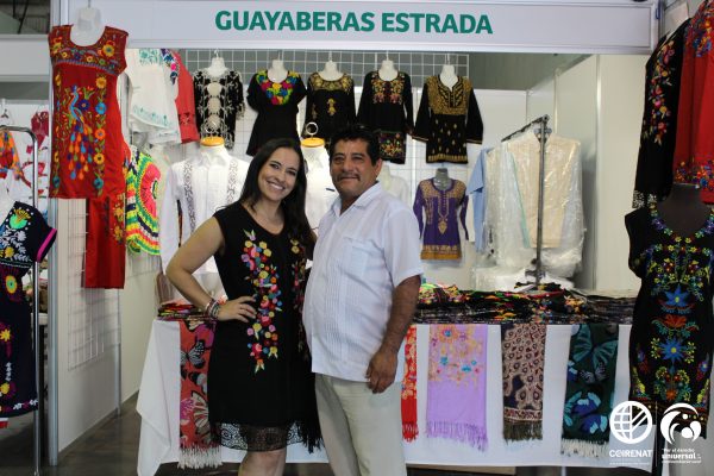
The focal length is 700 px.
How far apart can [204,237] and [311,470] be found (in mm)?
1847

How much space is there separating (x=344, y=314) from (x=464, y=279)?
2.63 m

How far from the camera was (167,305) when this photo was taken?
321 cm

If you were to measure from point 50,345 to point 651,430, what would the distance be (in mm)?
2929

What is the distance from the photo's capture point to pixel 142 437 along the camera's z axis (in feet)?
9.95

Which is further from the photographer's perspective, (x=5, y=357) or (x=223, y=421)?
(x=5, y=357)

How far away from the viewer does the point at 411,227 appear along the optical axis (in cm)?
207

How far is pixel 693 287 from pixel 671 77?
2.98 ft

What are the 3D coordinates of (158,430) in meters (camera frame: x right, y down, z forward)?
(-0.85, 0.83, 3.02)

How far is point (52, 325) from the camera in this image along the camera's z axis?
3633 mm

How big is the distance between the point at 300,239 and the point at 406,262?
434 mm

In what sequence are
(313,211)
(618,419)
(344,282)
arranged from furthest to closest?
(313,211), (618,419), (344,282)

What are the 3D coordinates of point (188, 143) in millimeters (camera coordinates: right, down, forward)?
(-1107, -622, 4617)

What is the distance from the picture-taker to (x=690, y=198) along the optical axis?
8.10ft

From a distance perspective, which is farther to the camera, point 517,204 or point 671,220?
point 517,204

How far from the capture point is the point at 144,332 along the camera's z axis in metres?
5.25

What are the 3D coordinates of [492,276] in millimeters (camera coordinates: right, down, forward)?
(821, 235, 4270)

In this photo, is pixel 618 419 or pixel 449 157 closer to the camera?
pixel 618 419

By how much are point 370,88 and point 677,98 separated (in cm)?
208

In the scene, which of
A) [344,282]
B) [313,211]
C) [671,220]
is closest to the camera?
[344,282]

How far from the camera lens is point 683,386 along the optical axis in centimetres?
248

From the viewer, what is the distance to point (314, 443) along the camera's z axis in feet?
7.87

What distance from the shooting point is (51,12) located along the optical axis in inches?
135
